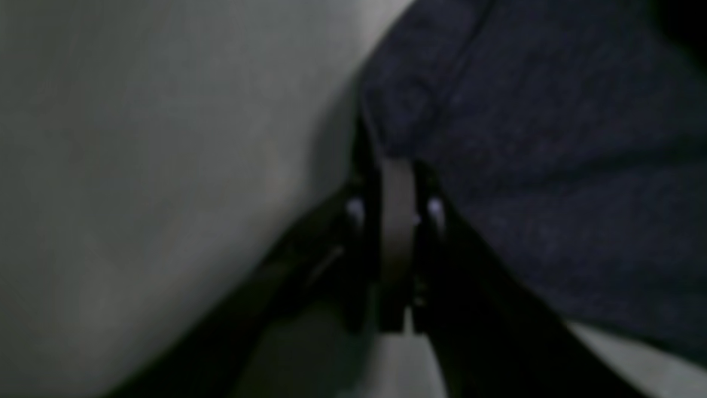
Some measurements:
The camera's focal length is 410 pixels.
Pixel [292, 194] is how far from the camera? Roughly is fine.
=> 12 cm
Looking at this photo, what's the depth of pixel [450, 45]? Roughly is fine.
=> 14 cm
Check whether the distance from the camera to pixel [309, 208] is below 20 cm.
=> yes
